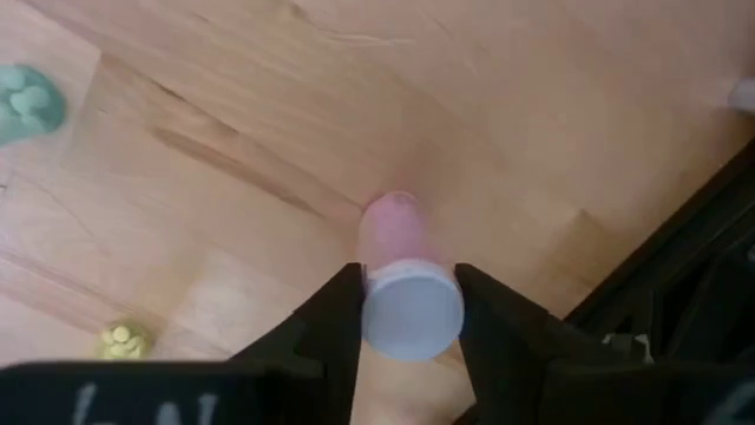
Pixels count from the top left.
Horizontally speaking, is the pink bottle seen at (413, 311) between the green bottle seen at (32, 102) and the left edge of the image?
no
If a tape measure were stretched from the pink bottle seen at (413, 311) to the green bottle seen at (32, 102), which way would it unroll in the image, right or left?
left
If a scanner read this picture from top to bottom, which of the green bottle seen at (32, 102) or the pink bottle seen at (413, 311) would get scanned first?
the green bottle
